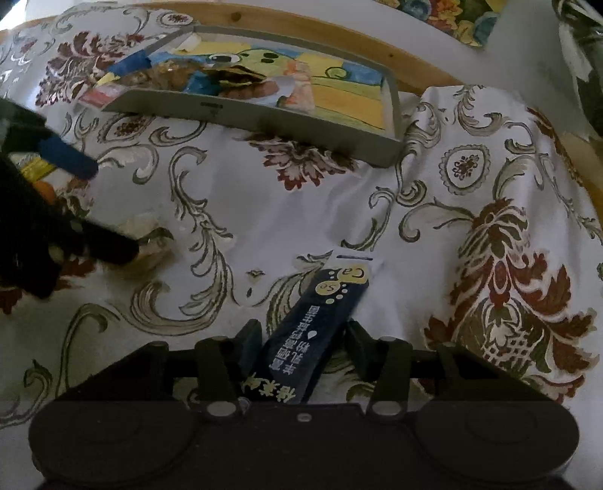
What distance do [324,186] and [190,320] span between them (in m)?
0.151

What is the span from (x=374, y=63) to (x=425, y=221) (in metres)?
0.303

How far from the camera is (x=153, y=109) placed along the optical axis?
229 mm

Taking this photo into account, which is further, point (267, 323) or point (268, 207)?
point (268, 207)

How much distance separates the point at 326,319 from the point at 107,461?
11.6cm

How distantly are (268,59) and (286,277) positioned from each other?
34.5 cm

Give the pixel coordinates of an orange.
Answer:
[45,190]

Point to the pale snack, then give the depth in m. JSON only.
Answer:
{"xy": [151, 241], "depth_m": 0.158}

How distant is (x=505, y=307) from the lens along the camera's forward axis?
13.6 centimetres

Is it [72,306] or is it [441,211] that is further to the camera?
[441,211]

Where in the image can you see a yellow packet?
(32, 168)

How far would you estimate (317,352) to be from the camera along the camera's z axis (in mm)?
123

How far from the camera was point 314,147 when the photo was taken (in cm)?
24.9

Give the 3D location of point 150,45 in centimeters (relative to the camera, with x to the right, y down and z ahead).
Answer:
(-22.2, -30.9, 26.9)

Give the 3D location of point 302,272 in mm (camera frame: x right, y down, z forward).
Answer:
(-2, 9, 203)

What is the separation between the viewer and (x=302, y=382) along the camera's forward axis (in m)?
0.111

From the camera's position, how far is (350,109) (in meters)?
0.303

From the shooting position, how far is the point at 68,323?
0.112 m

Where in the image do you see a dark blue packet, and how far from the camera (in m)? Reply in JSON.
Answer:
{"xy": [320, 324], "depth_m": 0.135}

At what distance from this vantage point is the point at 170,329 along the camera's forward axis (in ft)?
0.478

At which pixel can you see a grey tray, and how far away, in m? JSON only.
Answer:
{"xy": [264, 117], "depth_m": 0.229}
